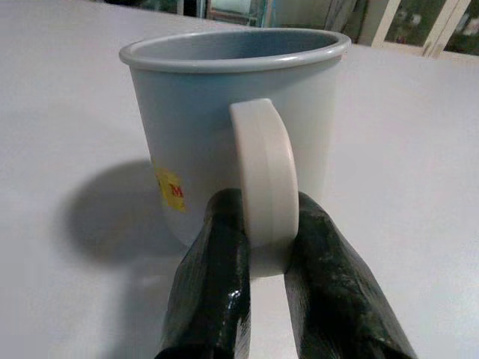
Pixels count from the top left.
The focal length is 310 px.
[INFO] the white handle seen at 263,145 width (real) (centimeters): 1.2
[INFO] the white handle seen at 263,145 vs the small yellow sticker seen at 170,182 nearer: white handle
